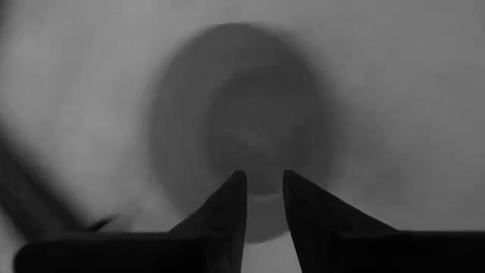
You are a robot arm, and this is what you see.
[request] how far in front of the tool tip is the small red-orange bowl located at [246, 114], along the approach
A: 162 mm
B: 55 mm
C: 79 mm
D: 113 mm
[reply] C
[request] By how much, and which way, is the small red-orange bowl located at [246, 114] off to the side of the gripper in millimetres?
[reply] left by 9 mm
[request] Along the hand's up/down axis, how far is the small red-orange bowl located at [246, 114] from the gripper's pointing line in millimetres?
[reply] up by 11 mm
